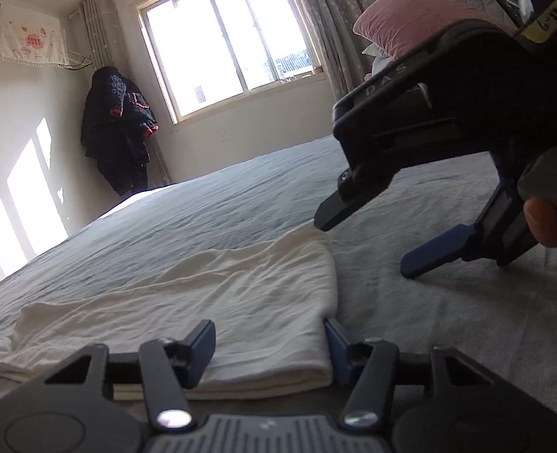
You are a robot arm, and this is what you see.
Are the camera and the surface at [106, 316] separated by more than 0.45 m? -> No
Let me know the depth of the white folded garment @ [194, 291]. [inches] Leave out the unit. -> 10
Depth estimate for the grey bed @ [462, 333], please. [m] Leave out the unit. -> 0.13
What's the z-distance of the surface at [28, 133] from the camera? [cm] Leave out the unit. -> 169
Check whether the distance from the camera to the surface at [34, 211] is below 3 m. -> Yes
